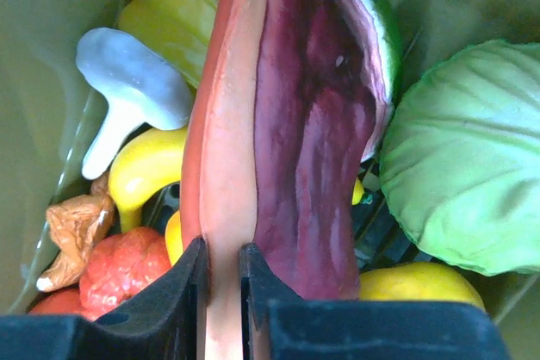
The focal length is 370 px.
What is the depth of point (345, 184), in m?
0.164
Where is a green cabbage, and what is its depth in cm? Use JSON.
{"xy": [489, 155], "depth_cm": 13.4}
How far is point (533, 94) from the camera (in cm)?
13.0
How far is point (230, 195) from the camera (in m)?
0.140
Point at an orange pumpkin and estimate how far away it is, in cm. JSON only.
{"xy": [129, 258], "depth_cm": 21.8}
